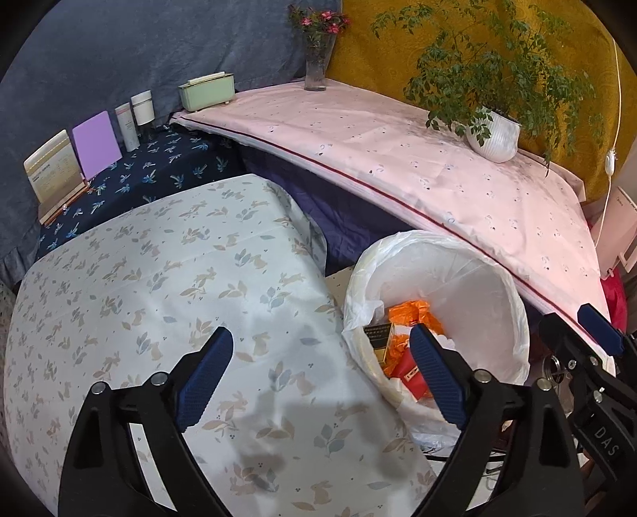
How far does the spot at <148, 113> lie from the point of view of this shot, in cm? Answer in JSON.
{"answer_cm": 62.3}

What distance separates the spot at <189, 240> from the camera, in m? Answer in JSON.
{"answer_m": 0.314}

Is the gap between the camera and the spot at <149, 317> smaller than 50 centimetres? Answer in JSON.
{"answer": true}

